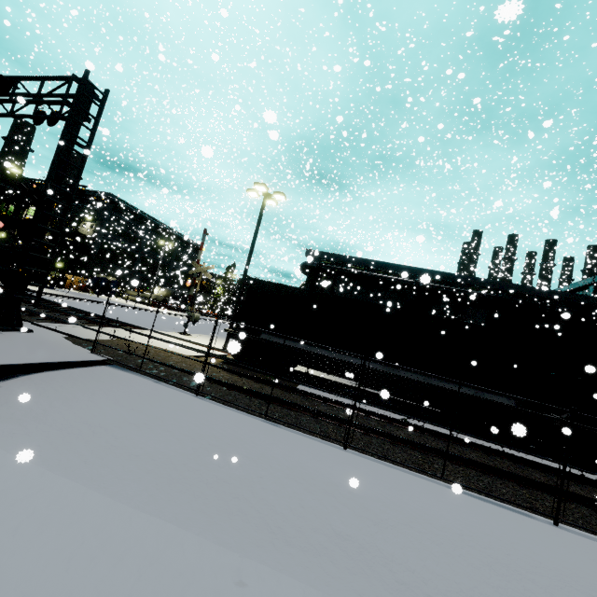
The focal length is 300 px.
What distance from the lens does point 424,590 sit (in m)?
3.67

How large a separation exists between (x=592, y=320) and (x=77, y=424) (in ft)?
109

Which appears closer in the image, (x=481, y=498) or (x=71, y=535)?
(x=71, y=535)

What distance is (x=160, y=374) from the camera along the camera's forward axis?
8906mm

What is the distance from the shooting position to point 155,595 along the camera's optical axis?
92.2 inches

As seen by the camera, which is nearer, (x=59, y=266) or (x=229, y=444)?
(x=229, y=444)

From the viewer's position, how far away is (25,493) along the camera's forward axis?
3.05 metres

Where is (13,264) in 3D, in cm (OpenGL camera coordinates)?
(-3356, 401, -3516)

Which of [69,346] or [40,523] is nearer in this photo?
[40,523]

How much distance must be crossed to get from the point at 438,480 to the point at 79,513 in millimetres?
6540

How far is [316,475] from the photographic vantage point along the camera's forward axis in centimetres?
533

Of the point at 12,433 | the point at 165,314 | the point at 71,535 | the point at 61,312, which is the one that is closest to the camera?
the point at 71,535

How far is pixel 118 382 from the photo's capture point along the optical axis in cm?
772

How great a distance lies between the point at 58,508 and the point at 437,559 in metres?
4.67

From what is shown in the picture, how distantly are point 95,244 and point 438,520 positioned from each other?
5161cm

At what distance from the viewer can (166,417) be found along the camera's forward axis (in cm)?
633

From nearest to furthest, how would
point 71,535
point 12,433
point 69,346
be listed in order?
point 71,535, point 12,433, point 69,346

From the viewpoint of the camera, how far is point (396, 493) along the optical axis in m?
5.39

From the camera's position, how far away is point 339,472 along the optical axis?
5.65m

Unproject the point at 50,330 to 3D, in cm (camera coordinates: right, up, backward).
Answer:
(-925, -120, -1115)

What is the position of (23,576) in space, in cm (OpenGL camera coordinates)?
(-207, -210, -225)

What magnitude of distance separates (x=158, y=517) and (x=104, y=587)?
65.3 inches

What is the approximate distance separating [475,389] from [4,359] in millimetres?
14085
